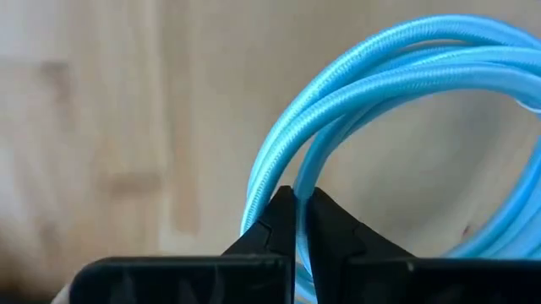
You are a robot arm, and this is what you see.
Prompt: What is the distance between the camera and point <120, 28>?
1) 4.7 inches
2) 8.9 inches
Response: 1) 4.7 inches

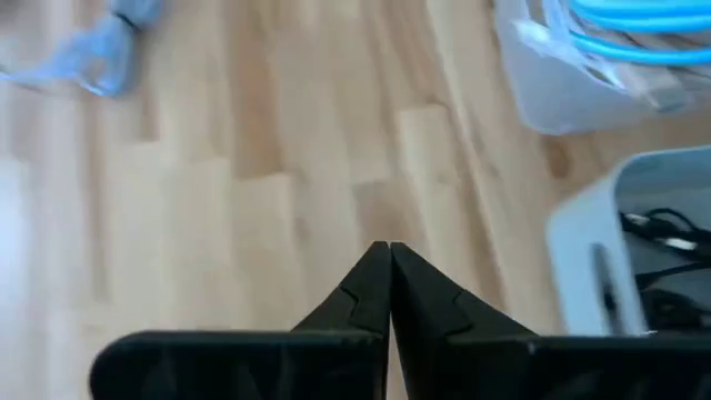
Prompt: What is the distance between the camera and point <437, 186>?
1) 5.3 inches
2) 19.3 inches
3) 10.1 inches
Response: 3) 10.1 inches

